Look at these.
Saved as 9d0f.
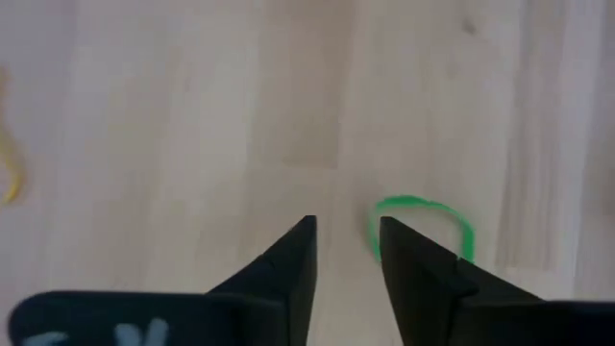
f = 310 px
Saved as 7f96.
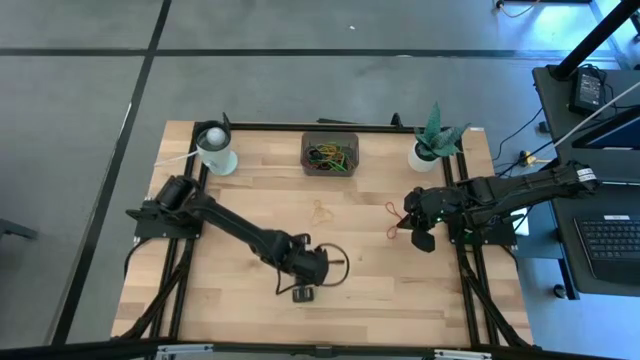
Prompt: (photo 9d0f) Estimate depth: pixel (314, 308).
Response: 16.5cm

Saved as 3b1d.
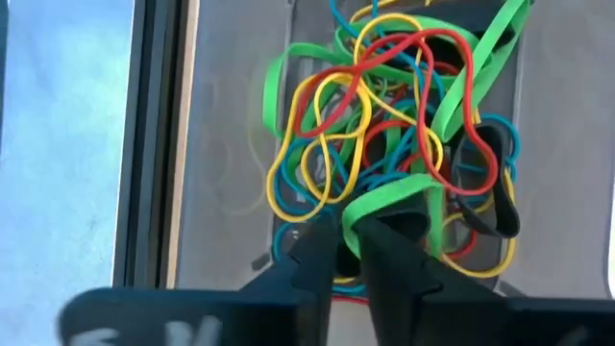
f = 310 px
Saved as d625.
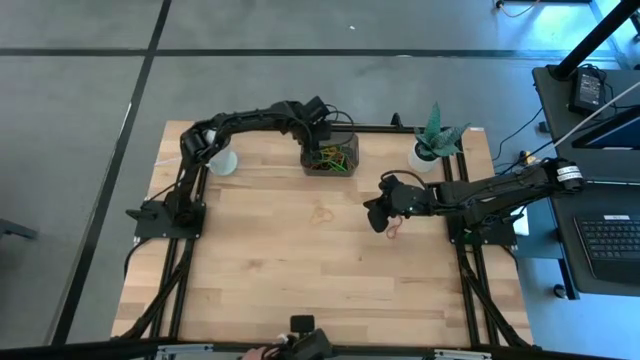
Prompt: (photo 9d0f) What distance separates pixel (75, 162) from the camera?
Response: 15.8cm

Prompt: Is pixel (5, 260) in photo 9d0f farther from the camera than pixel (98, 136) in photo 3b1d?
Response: no

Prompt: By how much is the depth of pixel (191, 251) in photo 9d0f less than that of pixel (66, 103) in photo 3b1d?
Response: 3.4cm

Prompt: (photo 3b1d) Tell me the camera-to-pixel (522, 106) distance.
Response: 15.9cm

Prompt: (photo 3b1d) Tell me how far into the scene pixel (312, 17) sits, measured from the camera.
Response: 17.4cm

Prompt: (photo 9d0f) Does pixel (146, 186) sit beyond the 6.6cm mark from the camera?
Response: yes

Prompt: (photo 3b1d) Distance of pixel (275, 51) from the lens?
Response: 17.6cm

